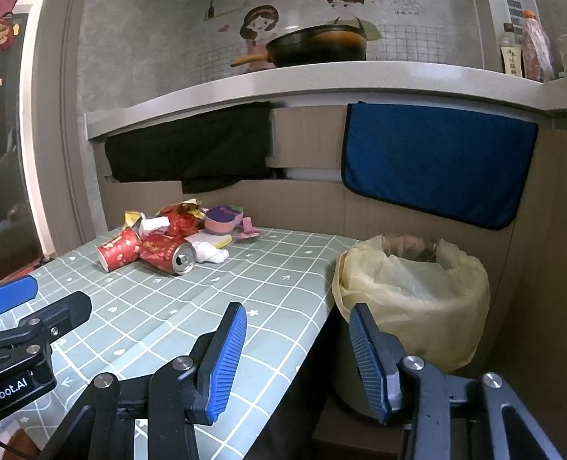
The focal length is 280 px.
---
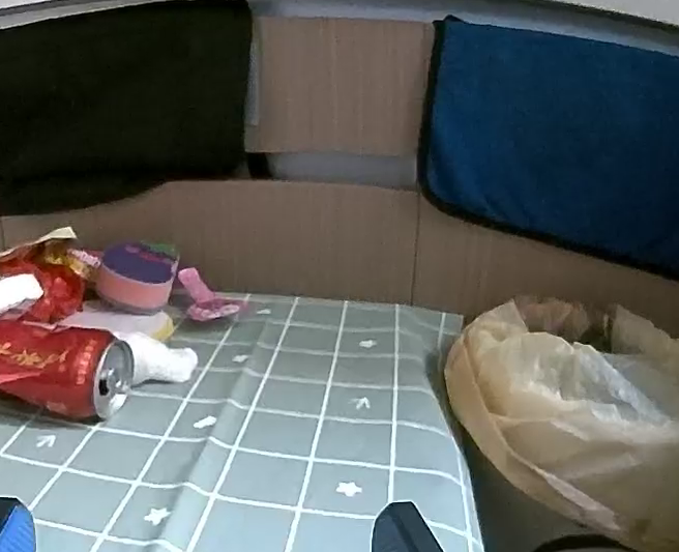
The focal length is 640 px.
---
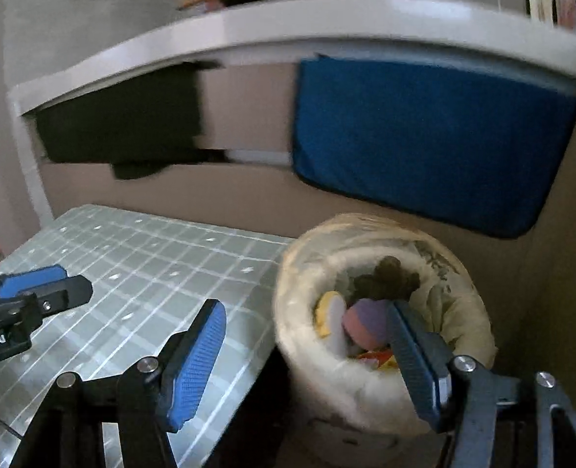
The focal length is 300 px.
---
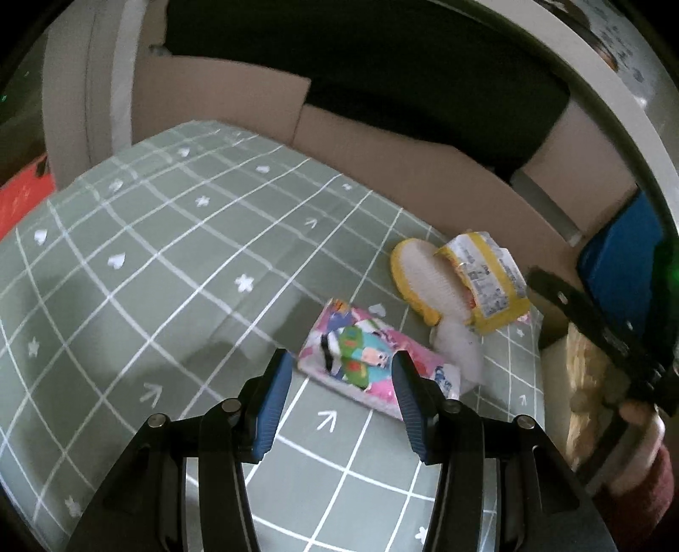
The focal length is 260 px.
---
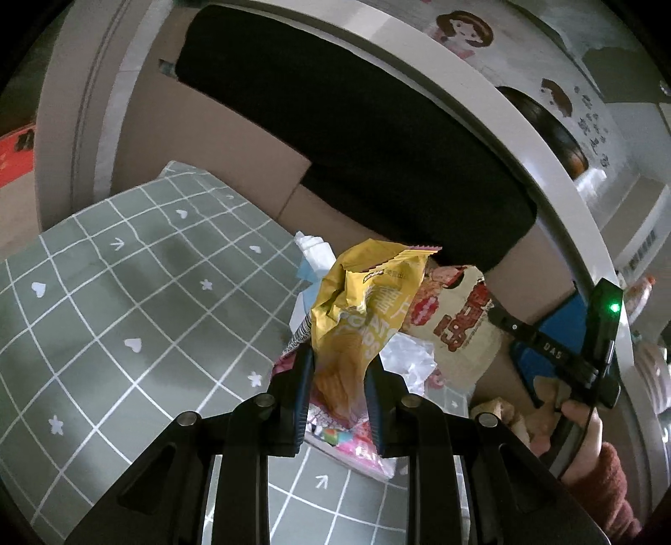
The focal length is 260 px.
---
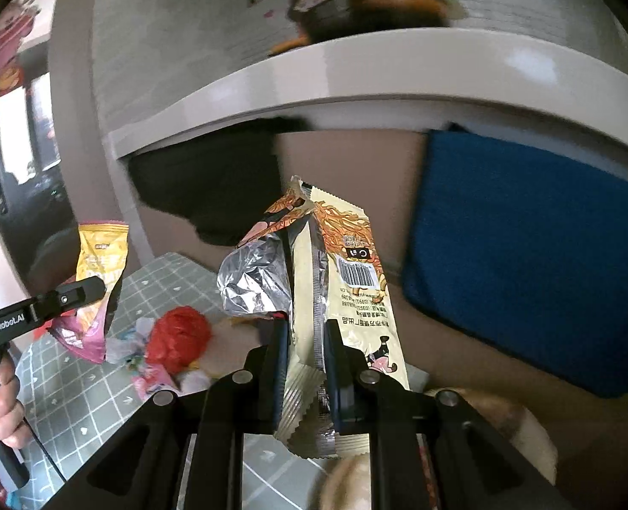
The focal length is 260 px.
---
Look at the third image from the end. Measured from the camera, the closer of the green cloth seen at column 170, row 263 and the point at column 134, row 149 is the green cloth seen at column 170, row 263.
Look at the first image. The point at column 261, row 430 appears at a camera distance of 19.3 cm.
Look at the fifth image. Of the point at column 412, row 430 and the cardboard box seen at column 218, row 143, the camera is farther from the cardboard box seen at column 218, row 143.
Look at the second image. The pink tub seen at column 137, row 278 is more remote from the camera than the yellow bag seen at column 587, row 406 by 11.9 cm.
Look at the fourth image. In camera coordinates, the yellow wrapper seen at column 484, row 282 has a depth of 22.5 cm.
